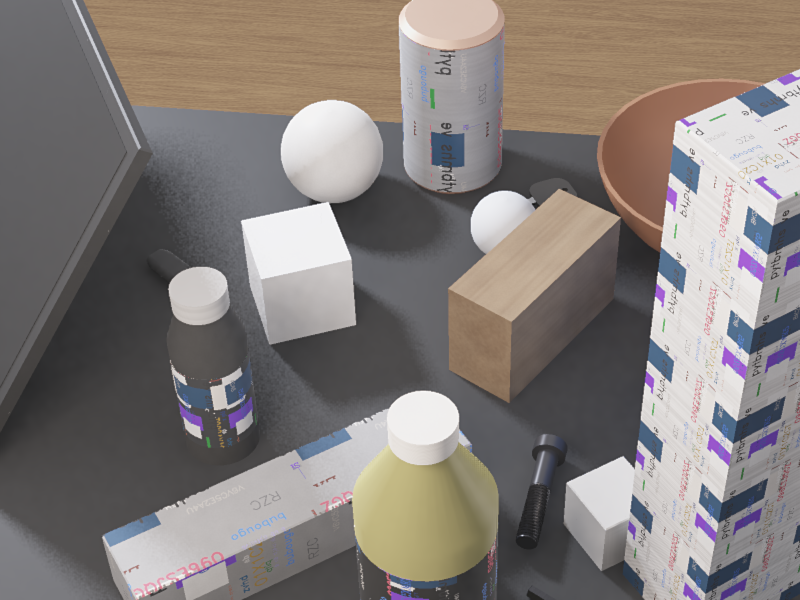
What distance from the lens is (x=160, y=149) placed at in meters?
1.060

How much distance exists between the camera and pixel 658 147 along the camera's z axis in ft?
3.299

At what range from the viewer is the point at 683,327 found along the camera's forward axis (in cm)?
64.2

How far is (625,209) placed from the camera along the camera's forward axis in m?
0.915

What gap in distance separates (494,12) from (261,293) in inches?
9.07

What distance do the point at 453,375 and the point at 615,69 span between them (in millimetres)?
1767

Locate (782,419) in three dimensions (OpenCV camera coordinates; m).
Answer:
(0.164, 0.051, 0.654)

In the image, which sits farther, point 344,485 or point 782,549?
point 344,485

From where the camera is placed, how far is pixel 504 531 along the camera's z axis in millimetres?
814

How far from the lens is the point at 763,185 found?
1.832 ft

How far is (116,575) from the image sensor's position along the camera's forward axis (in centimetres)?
77.8

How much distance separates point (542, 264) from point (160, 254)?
254 mm

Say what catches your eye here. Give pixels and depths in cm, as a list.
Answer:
- can (452, 92): 95.3 cm
- ball (332, 151): 96.5 cm

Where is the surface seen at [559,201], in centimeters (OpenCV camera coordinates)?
(9.4, -5.8, 90.5)

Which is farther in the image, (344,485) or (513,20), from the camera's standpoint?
(513,20)

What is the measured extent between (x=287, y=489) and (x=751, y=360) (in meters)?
0.276

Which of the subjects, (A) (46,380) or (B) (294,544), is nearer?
(B) (294,544)

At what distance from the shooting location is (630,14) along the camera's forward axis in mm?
2695
